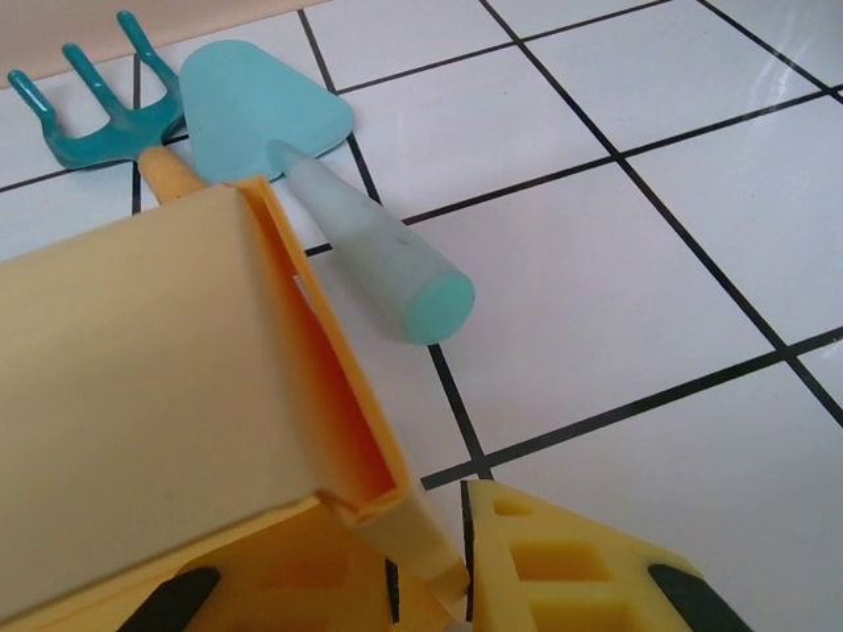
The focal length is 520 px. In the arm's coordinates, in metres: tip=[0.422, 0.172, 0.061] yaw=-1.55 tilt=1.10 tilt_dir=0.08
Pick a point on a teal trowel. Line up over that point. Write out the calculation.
Teal trowel: pixel (264, 112)
Going straight down, the gripper lands at: (455, 570)
Gap right in the image ≈ -0.077 m
Gap up in the image ≈ 0.191 m
Image right, in the arm's axes = (cos(yaw), sin(yaw)) = (cos(-1.55), sin(-1.55)) = (0.021, -1.000)
Image up, in the arm's axes = (-sin(yaw), cos(yaw)) = (1.000, 0.021)
Move = gap right × image right + gap up × image up = -0.077 × (0.021, -1.000) + 0.191 × (1.000, 0.021) = (0.189, 0.081) m
New position = tip + move = (0.422, 0.172) + (0.189, 0.081) = (0.611, 0.253) m
Distance to move = √(0.189² + 0.081²) = 0.206 m
Already lined up (within 0.02 m)? 0.206 ≥ 0.02, so no
